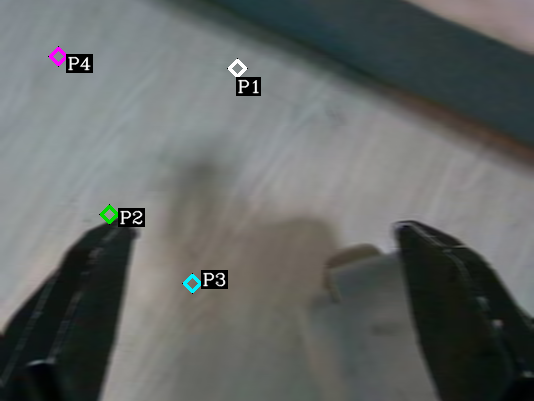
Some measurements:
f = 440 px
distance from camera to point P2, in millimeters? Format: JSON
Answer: {"answer_mm": 445}
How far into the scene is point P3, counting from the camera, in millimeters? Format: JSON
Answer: {"answer_mm": 430}
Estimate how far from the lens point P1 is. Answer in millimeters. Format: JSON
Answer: {"answer_mm": 461}
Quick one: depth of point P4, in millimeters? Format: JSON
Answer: {"answer_mm": 475}
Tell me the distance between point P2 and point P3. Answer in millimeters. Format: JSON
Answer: {"answer_mm": 111}
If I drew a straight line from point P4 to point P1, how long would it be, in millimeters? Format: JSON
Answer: {"answer_mm": 204}
